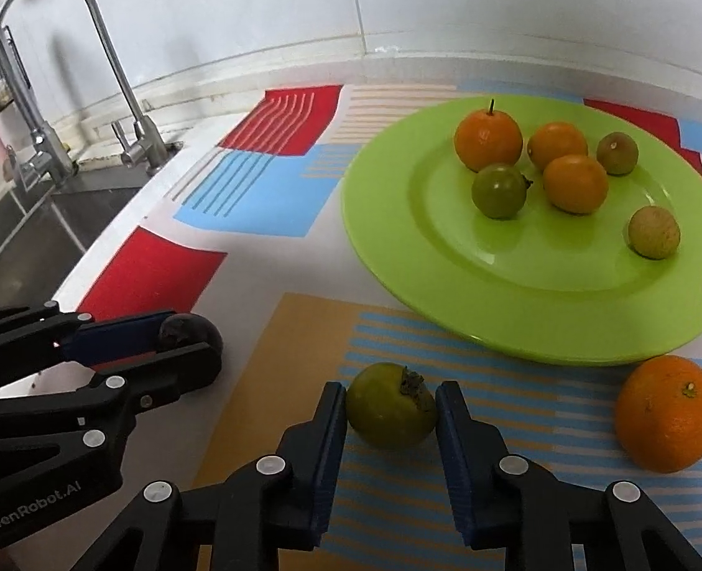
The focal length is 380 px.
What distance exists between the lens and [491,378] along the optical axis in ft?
0.44

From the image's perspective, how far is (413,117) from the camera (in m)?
0.24

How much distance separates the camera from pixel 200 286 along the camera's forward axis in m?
0.20

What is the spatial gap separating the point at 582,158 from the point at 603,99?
13.7 centimetres

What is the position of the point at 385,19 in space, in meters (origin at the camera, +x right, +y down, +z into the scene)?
(0.023, -0.225, 0.267)

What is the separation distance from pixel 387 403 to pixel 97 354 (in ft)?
0.40

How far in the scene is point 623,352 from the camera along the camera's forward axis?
107 millimetres

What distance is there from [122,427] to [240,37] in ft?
1.22

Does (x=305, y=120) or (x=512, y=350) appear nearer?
(x=512, y=350)

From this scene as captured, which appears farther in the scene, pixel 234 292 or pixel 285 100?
pixel 285 100

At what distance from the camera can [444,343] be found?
0.15 meters

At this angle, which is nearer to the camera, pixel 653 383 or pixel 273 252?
pixel 653 383

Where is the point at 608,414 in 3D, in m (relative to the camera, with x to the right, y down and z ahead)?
(0.093, 0.048, 0.112)

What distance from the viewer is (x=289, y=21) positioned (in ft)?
0.96

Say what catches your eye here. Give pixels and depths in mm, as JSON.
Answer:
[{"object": "faucet", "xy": [106, 49], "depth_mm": 258}, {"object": "green plate", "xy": [603, 292], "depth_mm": 138}, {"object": "green fruit", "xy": [392, 413], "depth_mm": 105}, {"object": "loose orange", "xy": [668, 413], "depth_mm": 80}]

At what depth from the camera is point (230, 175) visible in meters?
0.27

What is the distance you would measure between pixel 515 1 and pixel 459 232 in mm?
210

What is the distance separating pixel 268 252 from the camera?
20.6 cm
